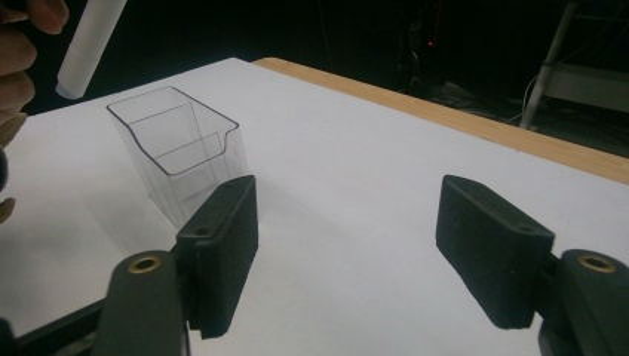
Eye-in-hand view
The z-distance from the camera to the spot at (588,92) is 54.6 inches.
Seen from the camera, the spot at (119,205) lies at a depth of 13.1 inches.
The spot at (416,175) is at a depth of 13.8 inches.
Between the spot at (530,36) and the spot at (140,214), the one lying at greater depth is the spot at (530,36).
